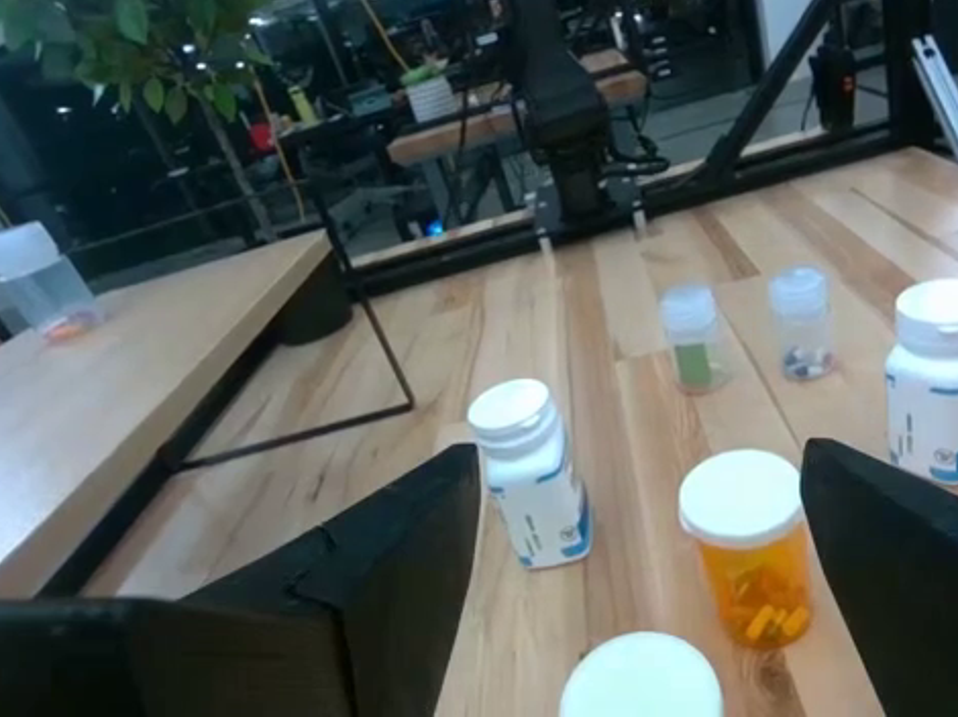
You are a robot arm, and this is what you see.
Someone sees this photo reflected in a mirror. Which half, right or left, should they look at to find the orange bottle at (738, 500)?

left

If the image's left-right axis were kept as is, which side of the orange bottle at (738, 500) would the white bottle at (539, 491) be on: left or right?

left

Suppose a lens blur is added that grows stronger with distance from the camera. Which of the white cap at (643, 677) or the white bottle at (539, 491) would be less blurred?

the white cap

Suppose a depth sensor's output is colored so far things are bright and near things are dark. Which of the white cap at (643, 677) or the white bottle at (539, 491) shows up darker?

the white cap

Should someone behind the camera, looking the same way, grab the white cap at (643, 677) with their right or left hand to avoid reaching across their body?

right

